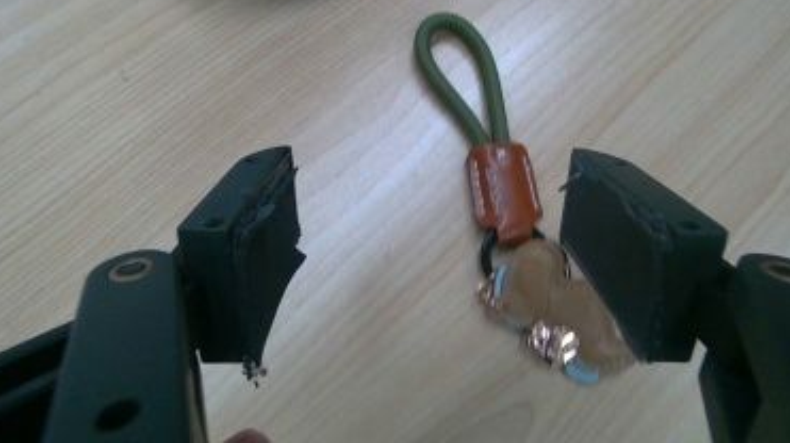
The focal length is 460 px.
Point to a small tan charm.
<548, 309>

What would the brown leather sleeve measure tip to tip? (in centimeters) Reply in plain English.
Roughly 3.9cm at its longest.

